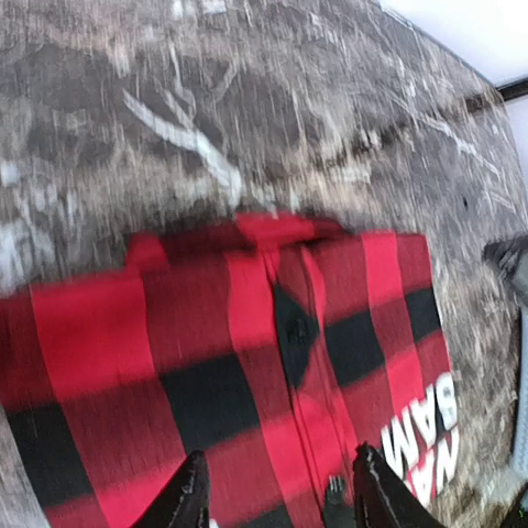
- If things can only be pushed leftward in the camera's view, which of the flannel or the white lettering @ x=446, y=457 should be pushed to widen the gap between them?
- The flannel
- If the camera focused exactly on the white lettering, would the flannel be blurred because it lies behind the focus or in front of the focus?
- In front of the focus
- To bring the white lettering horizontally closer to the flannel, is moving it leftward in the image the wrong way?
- No
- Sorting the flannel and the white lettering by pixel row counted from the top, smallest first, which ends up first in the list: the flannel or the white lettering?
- The flannel
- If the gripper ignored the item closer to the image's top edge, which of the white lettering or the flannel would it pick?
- The white lettering
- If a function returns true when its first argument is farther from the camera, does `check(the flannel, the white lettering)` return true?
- No
